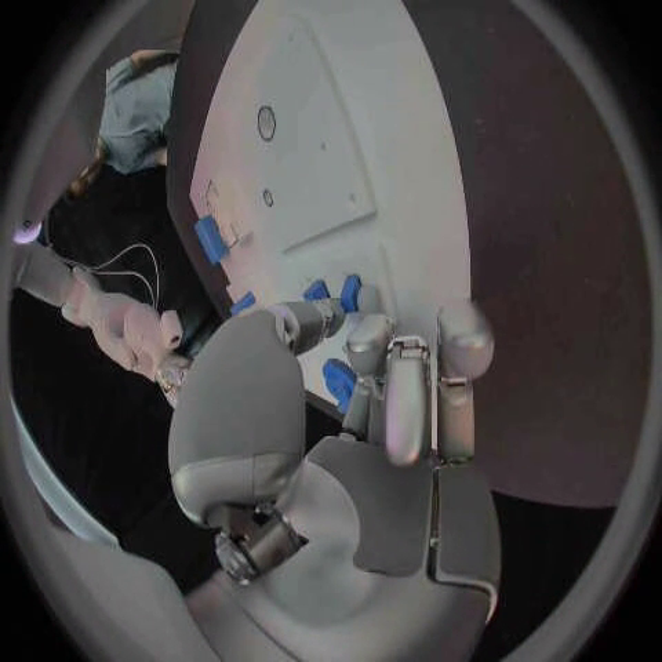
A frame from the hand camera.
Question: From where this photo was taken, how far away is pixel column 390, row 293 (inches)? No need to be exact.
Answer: 5 in.

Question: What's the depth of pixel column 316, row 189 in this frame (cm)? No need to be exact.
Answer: 11 cm.

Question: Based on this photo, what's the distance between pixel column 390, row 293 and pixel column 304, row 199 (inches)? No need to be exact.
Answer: 3 in.

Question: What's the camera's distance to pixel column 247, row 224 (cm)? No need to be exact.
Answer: 18 cm.

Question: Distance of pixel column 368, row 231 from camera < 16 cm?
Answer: Yep.

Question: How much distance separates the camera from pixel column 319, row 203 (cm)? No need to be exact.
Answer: 11 cm.

